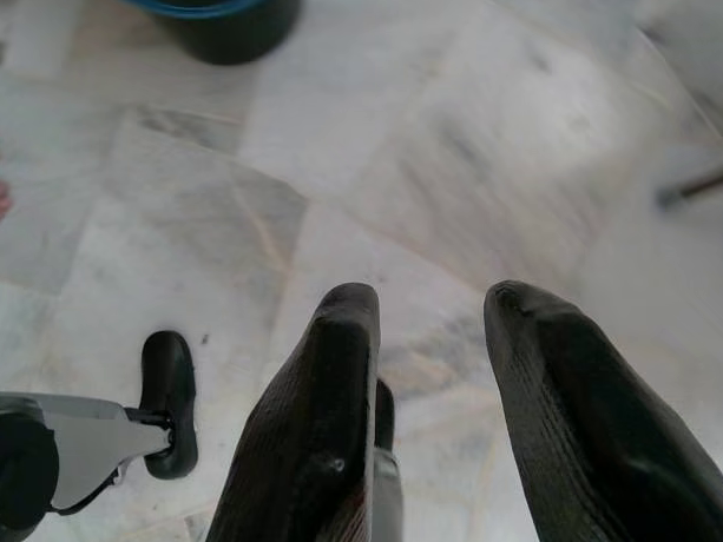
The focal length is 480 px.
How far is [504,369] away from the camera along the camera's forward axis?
0.087 metres

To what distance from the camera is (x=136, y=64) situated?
76.7 cm

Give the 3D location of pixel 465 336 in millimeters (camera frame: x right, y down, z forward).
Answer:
(140, 88, 651)

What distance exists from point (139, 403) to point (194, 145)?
1.257 feet

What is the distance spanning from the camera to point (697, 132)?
0.679 m

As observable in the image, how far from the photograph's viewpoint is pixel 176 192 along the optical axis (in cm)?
70.0

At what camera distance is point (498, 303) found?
9.2 centimetres

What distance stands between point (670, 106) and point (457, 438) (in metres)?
0.568

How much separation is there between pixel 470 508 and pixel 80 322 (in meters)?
0.603

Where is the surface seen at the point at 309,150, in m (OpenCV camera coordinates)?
(-0.077, -0.178, 0.693)

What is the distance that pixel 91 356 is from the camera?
682mm

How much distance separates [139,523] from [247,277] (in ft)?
1.192

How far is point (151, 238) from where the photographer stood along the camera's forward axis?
0.694 m

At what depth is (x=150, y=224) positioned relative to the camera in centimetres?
69.7

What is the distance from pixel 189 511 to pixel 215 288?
1.001 ft

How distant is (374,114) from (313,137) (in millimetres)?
96

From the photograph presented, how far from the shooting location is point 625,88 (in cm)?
68.9

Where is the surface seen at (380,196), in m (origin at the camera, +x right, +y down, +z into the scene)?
(0.026, -0.108, 0.680)
